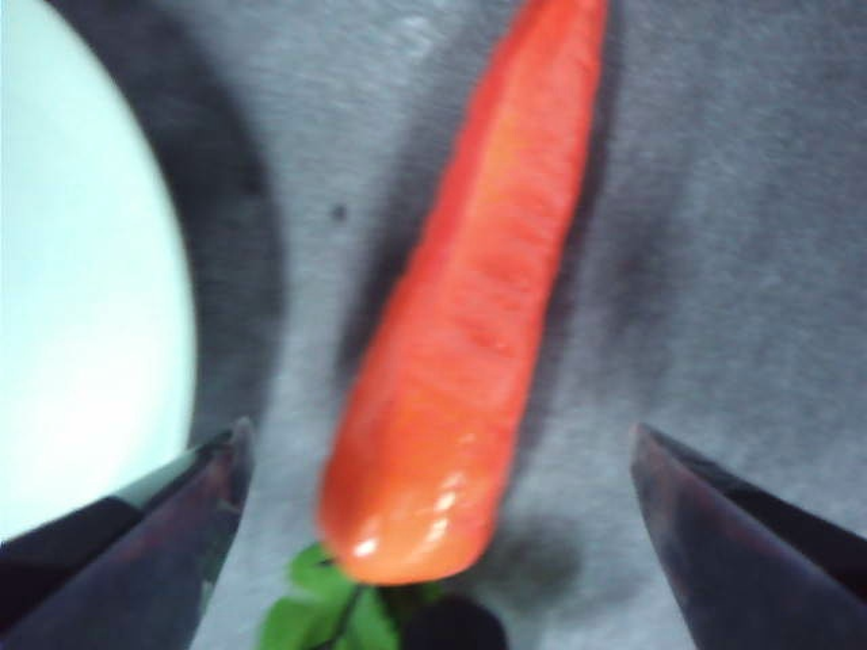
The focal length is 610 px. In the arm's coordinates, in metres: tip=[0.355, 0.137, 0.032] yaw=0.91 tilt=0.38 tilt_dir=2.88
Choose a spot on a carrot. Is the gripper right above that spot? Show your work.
Carrot: at (468, 327)
Spot straight below the gripper: (443, 441)
Offset right in the picture ≈ 0.006 m
Offset up in the picture ≈ 0.025 m
Picture right, in the arm's axes = (cos(yaw), sin(yaw)) = (cos(0.91), sin(0.91)) = (0.614, 0.790)
Picture up, in the arm's axes = (-sin(yaw), cos(yaw)) = (-0.790, 0.614)
Move = offset right · picture right + offset up · picture up = 0.006 · (0.614, 0.790) + 0.025 · (-0.790, 0.614) = (-0.016, 0.020) m
Target = tip + move = (0.355, 0.137) + (-0.016, 0.020) = (0.339, 0.157) m
Length of the move = √((-0.016)² + 0.020²) = 0.026 m
Lined up (within 0.02 m)? 0.026 ≥ 0.02, so no
